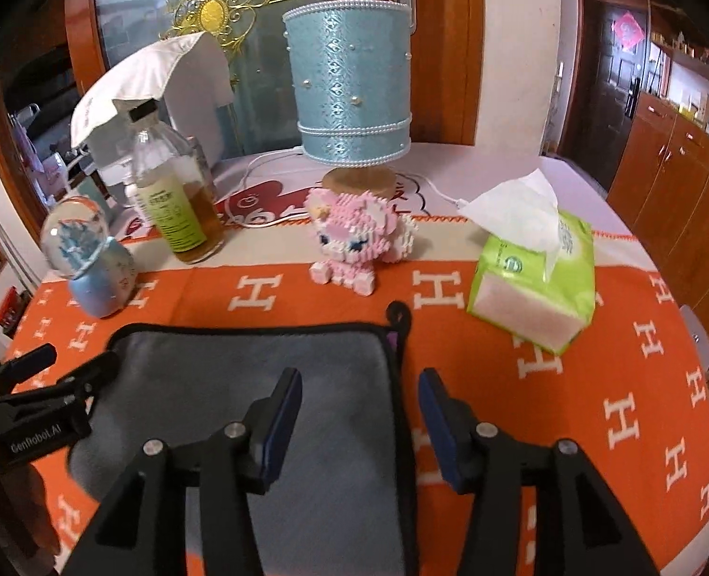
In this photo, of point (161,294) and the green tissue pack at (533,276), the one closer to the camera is the green tissue pack at (533,276).
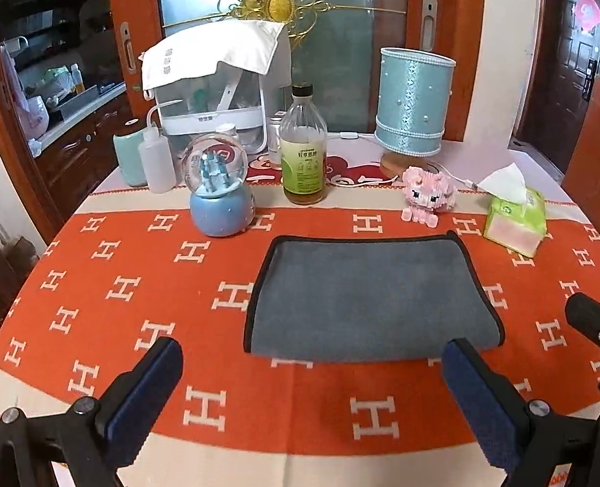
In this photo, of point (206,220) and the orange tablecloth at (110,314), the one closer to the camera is the orange tablecloth at (110,314).
